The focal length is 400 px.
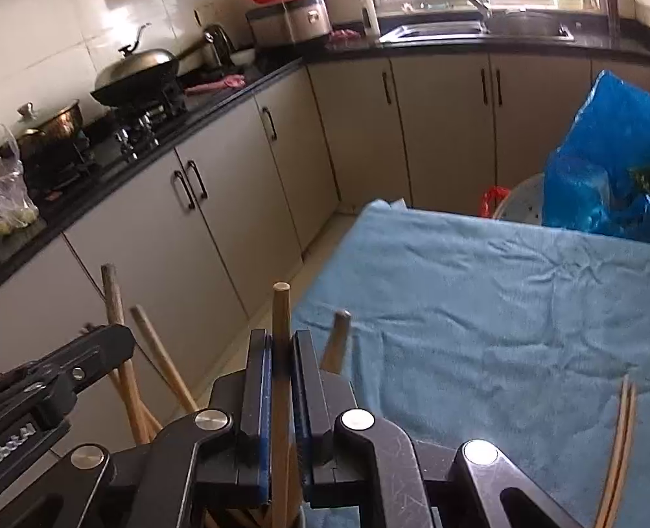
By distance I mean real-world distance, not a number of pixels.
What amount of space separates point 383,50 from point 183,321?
115.6 centimetres

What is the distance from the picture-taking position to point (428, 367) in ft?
1.222

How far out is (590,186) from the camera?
1.924 ft

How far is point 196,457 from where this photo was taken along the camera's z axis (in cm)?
6.6

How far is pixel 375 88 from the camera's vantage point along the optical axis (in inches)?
55.38

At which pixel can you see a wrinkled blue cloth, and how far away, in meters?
(507,308), 0.402 meters

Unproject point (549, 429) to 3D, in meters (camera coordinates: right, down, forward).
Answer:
(0.201, 0.147, 0.288)

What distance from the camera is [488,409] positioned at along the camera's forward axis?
32.2 centimetres

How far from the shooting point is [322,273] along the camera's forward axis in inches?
19.88

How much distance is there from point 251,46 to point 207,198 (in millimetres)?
993

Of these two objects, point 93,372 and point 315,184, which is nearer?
point 93,372

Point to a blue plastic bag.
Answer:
[632,173]

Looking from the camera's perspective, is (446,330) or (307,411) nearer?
(307,411)

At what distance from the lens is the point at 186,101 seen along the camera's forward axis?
1.223 meters

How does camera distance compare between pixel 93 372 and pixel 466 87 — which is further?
pixel 466 87

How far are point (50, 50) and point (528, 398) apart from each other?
5.191ft

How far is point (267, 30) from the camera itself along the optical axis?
54.57 inches

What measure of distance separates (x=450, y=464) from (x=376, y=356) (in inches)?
12.92

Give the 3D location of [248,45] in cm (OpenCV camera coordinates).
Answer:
(-34.4, -104.9, 167.6)

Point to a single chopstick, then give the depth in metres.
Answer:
[281, 315], 0.119 metres
